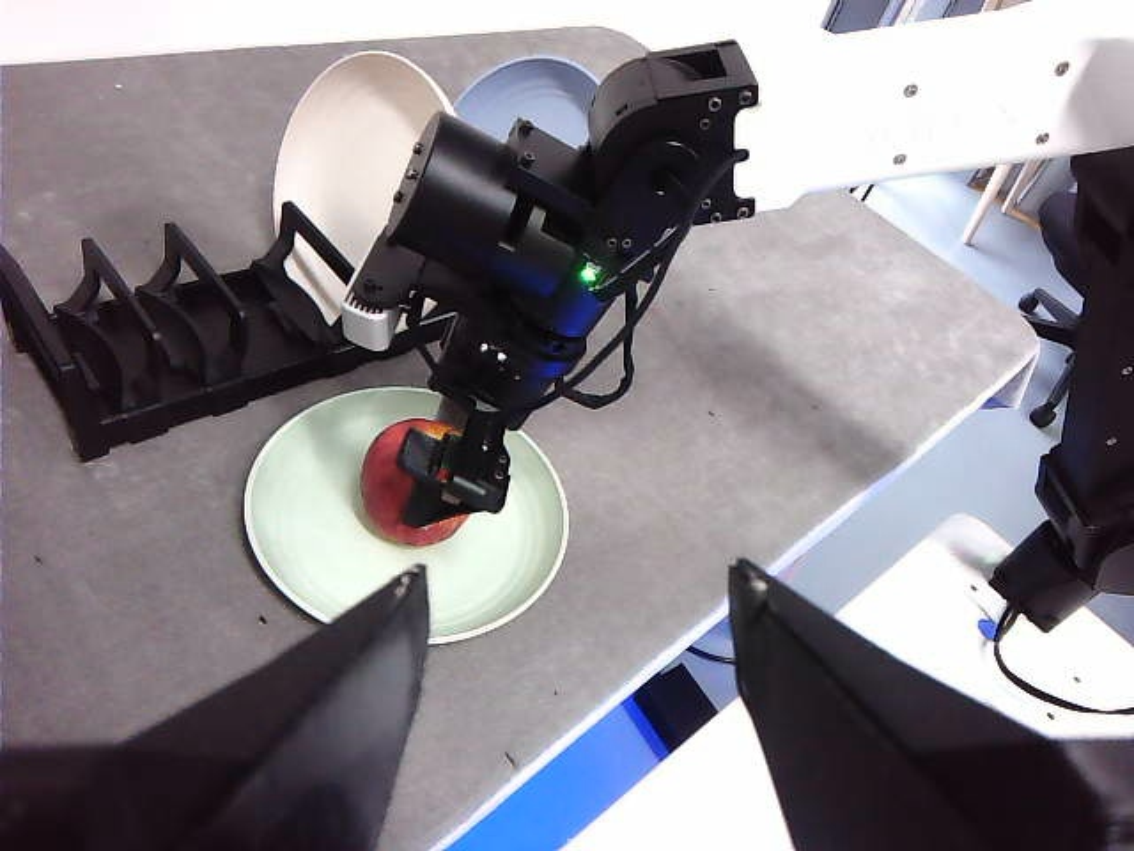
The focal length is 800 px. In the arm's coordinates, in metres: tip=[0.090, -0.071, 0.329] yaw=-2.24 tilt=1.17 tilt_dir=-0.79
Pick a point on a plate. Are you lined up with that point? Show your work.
Plate: pixel (516, 568)
Going straight down, the gripper lands: below the picture
Gap right in the picture ≈ 0.045 m
Gap up in the picture ≈ 0.230 m
Picture right, in the arm's axes = (cos(yaw), sin(yaw)) = (cos(-2.24), sin(-2.24)) = (-0.620, -0.784)
Picture up, in the arm's axes = (-sin(yaw), cos(yaw)) = (0.784, -0.620)
Move = gap right × picture right + gap up × picture up = 0.045 × (-0.620, -0.784) + 0.230 × (0.784, -0.620) = (0.152, -0.178) m
New position = tip + move = (0.090, -0.071) + (0.152, -0.178) = (0.242, -0.249) m
Distance to move = √(0.152² + (-0.178)²) = 0.234 m
Lined up (within 0.02 m)? 0.234 ≥ 0.02, so no
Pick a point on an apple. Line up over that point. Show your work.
Apple: pixel (404, 488)
Going straight down, the gripper lands: below the picture
Gap right in the picture ≈ -0.033 m
Gap up in the picture ≈ 0.232 m
Picture right, in the arm's axes = (cos(yaw), sin(yaw)) = (cos(-2.24), sin(-2.24)) = (-0.620, -0.784)
Picture up, in the arm's axes = (-sin(yaw), cos(yaw)) = (0.784, -0.620)
Move = gap right × picture right + gap up × picture up = -0.033 × (-0.620, -0.784) + 0.232 × (0.784, -0.620) = (0.202, -0.118) m
New position = tip + move = (0.090, -0.071) + (0.202, -0.118) = (0.292, -0.189) m
Distance to move = √(0.202² + (-0.118)²) = 0.234 m
Lined up to begin with (within 0.02 m)? 0.234 ≥ 0.02, so no
